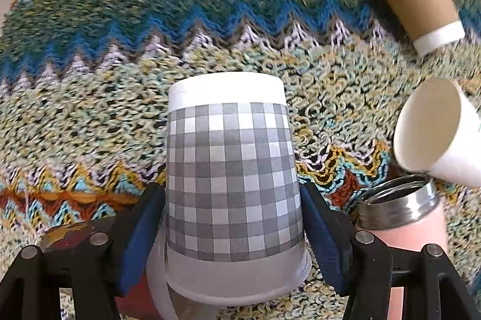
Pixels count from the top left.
### Edge to edge, how wide is the grey checked paper cup located at 233,212? Measure in centimeters. A rough figure will do. Leave out the unit.
5

### Could you tell me how far apart the grey checked paper cup located at 233,212 and the knitted cloth located at 150,2 really are? Measure in centimeters. A rough figure will do. Leave out the unit.
20

### Which of the white cup located at 442,137 or the grey checked paper cup located at 233,212 is the shorter distance from the camera?
grey checked paper cup

### Tell me how far into the scene the knitted cloth sits, measured from the camera. Measure in centimeters. A rough figure will do. Leave out the unit.
21

